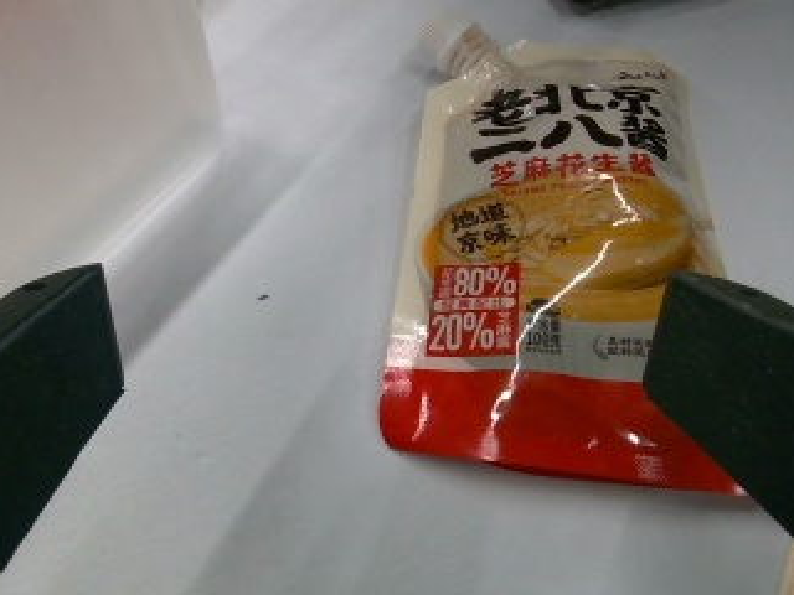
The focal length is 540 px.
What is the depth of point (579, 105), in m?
0.171
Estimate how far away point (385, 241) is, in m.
0.173
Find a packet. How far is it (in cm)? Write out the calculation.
Location: (559, 221)
Edges: (407, 234), (720, 270)
Size in the image = sqrt((720 - 407)^2 + (270 - 234)^2) = 315 px
Physical size ≈ 8.6 cm
Distance = focal length * physical size / size in the image = 540 * 8.6 / 315 = 14.7 cm
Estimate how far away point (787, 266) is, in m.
0.152
